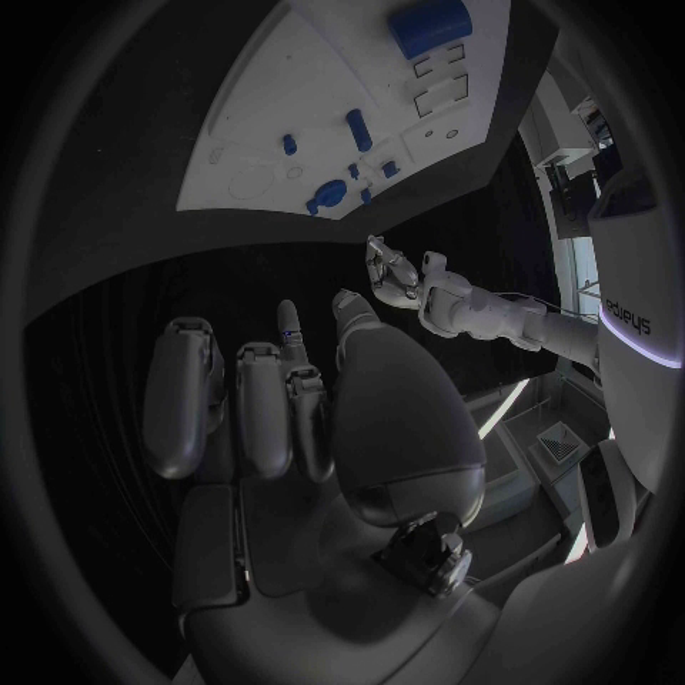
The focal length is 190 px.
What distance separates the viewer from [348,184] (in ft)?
1.045

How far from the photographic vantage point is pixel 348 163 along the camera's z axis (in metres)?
0.254

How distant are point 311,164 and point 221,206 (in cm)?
13.7

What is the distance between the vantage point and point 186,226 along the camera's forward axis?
213mm

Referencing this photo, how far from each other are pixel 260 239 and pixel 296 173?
0.192 metres

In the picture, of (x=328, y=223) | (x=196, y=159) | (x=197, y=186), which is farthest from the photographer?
(x=328, y=223)

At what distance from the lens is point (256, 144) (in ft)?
0.462

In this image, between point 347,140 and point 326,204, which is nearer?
point 347,140

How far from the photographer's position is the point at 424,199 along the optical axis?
534 millimetres

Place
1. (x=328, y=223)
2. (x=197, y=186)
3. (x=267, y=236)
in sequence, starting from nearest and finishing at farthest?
1. (x=197, y=186)
2. (x=267, y=236)
3. (x=328, y=223)

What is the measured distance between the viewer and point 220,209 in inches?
8.87

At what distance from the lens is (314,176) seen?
0.844 feet

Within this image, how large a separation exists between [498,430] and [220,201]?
9.983 feet

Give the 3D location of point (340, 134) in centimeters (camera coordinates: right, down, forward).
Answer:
(0.2, -19.1, 17.3)

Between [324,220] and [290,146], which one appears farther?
[324,220]

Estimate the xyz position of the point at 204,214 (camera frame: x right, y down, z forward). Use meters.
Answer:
(-0.196, -0.149, 0.217)

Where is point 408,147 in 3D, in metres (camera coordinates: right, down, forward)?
(0.114, -0.251, 0.238)

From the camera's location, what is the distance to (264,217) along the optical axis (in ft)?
1.031

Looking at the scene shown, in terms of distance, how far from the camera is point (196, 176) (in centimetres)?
14.5

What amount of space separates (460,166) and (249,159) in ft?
1.564

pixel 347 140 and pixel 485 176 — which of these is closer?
pixel 347 140

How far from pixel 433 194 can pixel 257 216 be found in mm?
532
